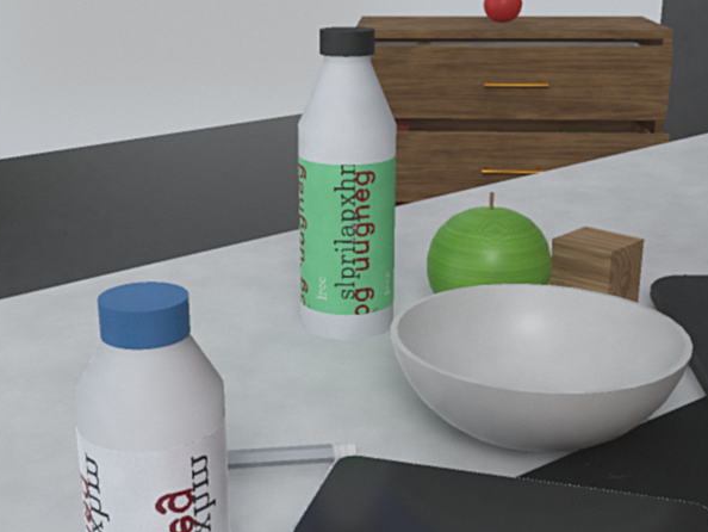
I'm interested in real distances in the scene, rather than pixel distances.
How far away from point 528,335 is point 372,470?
143mm

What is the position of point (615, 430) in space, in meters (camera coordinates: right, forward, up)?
(0.109, 0.445, -0.069)

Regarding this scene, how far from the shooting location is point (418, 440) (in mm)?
487

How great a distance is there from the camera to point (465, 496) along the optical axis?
42.0cm

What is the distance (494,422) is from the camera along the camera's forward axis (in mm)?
440

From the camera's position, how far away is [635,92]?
2.064 meters

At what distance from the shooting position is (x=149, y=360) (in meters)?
0.340

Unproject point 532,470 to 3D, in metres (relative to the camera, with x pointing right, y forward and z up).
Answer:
(0.077, 0.457, -0.088)

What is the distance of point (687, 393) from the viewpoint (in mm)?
537

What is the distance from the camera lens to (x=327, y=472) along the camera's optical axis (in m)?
0.439

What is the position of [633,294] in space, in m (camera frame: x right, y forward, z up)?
(0.169, 0.647, -0.017)

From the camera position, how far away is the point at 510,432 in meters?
0.443

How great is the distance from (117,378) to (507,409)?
0.552 ft

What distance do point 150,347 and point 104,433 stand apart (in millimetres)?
32

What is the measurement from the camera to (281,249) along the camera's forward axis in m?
0.770
